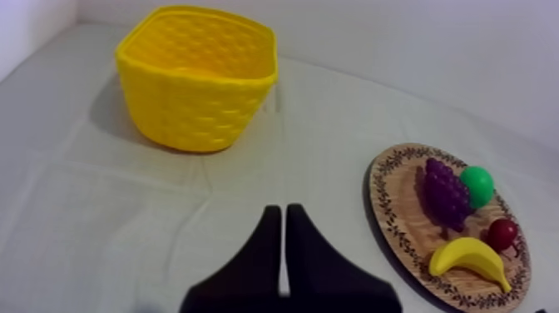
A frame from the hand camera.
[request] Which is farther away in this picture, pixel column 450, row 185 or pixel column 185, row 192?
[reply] pixel column 450, row 185
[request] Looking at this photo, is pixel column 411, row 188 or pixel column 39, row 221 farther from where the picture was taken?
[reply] pixel column 411, row 188
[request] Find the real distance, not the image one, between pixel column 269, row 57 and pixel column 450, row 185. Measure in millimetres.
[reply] 309
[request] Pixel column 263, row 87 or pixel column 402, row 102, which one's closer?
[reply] pixel column 263, row 87
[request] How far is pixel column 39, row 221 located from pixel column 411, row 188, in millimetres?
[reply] 491
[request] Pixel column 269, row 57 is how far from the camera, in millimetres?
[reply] 417
